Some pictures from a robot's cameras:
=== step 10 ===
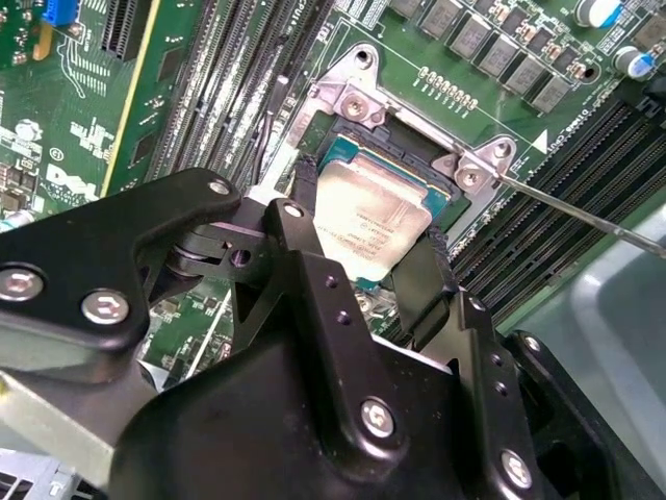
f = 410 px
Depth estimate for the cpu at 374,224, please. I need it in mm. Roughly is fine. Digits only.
147

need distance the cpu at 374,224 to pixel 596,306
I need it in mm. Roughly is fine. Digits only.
93

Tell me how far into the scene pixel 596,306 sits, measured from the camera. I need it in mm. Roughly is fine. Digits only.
158

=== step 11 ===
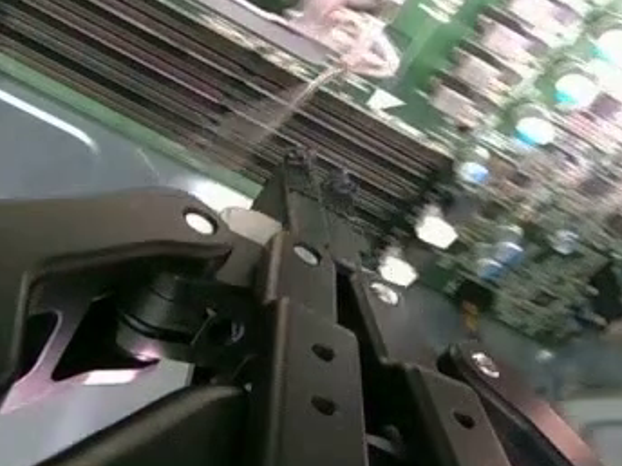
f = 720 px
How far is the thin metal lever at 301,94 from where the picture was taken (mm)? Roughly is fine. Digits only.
205

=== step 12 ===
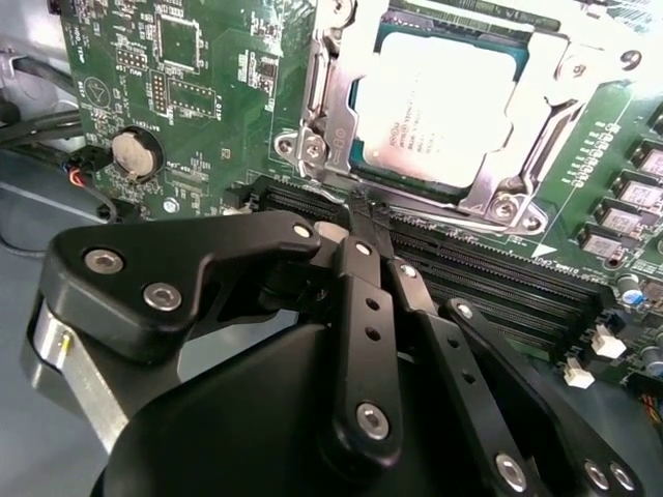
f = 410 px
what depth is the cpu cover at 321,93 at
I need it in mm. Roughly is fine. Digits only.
135

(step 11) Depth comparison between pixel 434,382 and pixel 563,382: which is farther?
pixel 563,382

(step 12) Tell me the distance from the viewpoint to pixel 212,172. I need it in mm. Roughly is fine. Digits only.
175

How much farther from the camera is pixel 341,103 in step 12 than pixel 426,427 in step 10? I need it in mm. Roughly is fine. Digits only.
60

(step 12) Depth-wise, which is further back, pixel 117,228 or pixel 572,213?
pixel 572,213

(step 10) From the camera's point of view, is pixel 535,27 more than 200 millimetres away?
No

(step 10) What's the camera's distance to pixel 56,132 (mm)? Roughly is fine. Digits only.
151

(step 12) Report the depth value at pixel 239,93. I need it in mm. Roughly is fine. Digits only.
150

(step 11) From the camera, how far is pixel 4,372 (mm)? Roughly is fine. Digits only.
68

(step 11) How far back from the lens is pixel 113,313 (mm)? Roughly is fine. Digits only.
106

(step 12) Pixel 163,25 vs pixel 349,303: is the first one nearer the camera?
No

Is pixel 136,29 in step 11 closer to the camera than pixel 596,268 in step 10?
No

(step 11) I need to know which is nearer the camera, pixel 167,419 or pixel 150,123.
pixel 167,419

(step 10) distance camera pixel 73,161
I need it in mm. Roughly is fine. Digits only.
157

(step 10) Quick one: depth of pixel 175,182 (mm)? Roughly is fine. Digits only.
97

